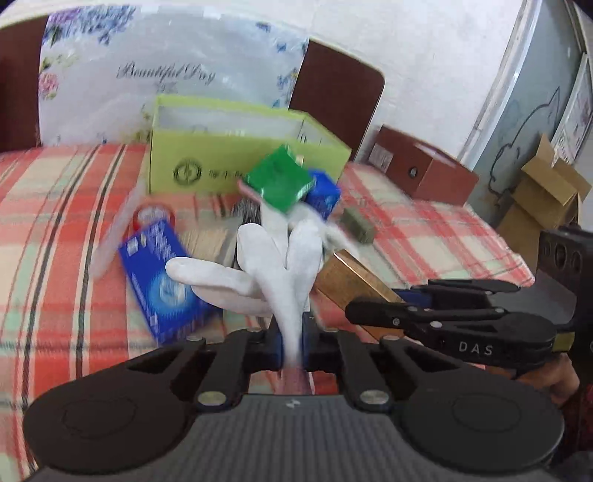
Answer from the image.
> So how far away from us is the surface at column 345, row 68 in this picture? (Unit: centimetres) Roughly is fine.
47 centimetres.
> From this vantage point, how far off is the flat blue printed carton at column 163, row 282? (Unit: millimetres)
195 millimetres.
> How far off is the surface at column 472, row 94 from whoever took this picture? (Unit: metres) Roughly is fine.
0.65 metres.
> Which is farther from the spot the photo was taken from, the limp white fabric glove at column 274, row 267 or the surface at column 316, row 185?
The surface at column 316, row 185.
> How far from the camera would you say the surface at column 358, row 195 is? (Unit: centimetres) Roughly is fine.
49 centimetres.
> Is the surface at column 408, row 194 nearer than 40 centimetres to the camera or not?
No.
